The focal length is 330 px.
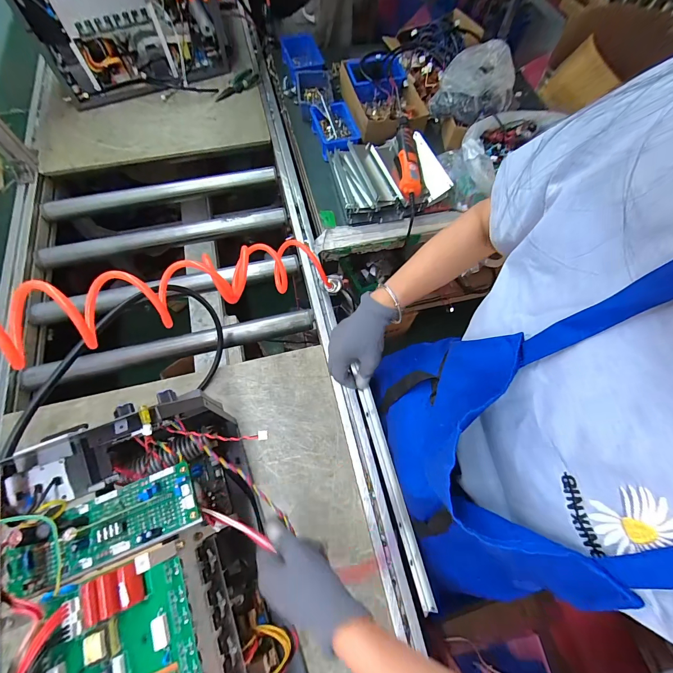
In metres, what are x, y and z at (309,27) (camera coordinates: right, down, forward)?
(-0.091, -1.028, 1.082)

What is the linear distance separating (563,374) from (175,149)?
1.035 metres

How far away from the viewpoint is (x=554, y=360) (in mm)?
221

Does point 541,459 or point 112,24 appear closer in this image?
point 541,459

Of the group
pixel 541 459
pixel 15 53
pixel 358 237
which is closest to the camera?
pixel 541 459

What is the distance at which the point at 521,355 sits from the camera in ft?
0.809

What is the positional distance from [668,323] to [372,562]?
53.1cm

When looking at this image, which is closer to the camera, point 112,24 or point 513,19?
point 112,24

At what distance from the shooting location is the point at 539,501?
9.35 inches

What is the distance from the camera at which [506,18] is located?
191.3 centimetres

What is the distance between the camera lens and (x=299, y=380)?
636 mm

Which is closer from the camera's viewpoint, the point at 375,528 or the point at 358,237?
the point at 375,528

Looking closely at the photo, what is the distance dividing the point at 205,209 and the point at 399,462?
0.928 metres

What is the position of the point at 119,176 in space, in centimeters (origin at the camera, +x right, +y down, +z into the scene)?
(-62.6, -46.3, 93.9)

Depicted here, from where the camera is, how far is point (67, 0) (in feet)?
2.607

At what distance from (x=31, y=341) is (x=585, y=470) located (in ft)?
3.097

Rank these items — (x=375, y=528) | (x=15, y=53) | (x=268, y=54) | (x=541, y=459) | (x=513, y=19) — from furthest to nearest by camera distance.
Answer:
(x=513, y=19)
(x=268, y=54)
(x=15, y=53)
(x=375, y=528)
(x=541, y=459)

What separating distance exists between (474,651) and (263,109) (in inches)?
58.92

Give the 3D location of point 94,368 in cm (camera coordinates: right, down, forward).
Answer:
(-49.1, 6.4, 66.1)

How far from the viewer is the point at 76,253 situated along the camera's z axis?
0.757 m

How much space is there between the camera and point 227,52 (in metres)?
1.026

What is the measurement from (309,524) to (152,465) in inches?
10.37

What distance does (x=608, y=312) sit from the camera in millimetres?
189
